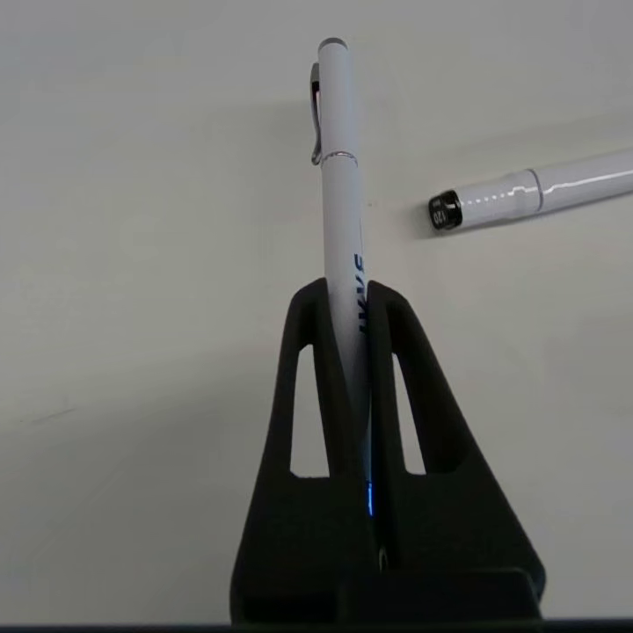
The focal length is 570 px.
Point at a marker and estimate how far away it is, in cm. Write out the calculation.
Pixel: (553, 187)
Edges: (594, 156), (603, 198)
Apparent size = √((603 − 594)² + (198 − 156)²) = 43 px
Physical size ≈ 1.6 cm
Distance from the camera = focal length × physical size / apparent size = 570 × 1.6 / 43 = 21.2 cm
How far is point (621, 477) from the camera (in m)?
0.212
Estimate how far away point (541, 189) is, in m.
0.200
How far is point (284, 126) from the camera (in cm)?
19.2
